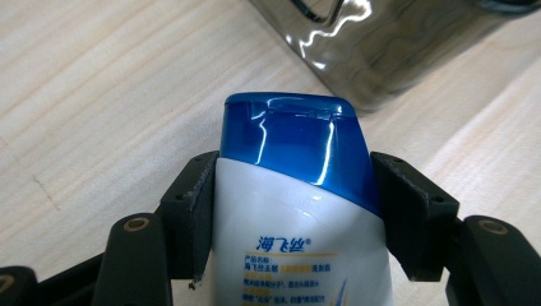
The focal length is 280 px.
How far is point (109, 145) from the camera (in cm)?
12.0
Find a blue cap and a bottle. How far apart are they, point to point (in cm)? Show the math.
Blue cap: pixel (291, 133), depth: about 8.1 cm
Bottle: pixel (299, 249), depth: about 7.2 cm
Gap in the image plane: about 3.1 cm
Depth gap = 8.1 - 7.2 = 0.9 cm
Total distance = sqrt(gap in the image plane^2 + depth gap^2) = sqrt(3.1^2 + 0.9^2) = 3.2 cm
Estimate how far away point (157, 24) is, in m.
0.130
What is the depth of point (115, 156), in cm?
11.9
